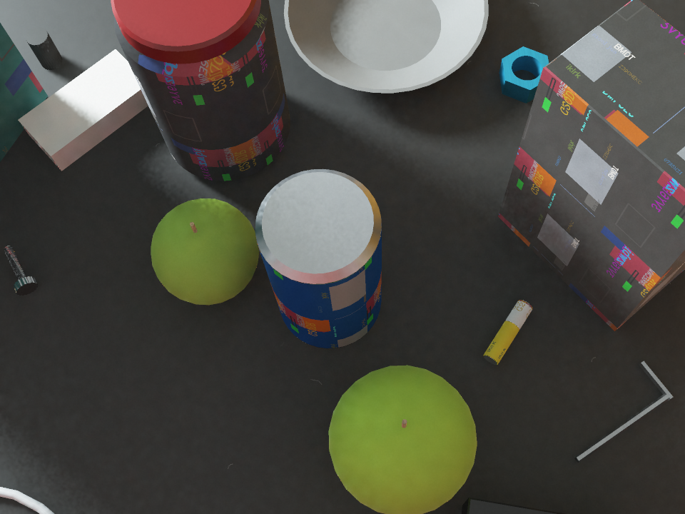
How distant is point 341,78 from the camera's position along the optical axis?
583mm

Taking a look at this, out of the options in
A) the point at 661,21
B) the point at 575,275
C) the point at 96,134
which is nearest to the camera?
the point at 661,21

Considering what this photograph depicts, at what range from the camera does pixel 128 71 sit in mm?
592

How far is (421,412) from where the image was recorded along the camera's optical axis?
43.5 cm

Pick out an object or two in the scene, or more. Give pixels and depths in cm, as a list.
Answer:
- nut (521,63): 59.6 cm
- battery (507,332): 51.6 cm

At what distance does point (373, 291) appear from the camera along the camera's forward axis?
474 mm

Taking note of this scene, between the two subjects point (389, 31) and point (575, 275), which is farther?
point (389, 31)

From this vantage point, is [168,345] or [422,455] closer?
[422,455]

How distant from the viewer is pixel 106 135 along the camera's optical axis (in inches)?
23.42

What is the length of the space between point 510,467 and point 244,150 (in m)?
0.26

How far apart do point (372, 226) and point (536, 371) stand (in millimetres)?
164

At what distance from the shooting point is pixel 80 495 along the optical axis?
499mm

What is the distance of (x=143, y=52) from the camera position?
0.46 meters

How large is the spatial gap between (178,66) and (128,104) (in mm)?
144

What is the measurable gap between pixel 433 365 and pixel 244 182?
183 mm

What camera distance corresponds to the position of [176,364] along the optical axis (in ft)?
1.73

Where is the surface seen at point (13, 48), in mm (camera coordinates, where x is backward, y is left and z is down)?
(-555, 220, -140)

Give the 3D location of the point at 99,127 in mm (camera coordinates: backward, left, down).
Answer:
(-583, 171, -91)
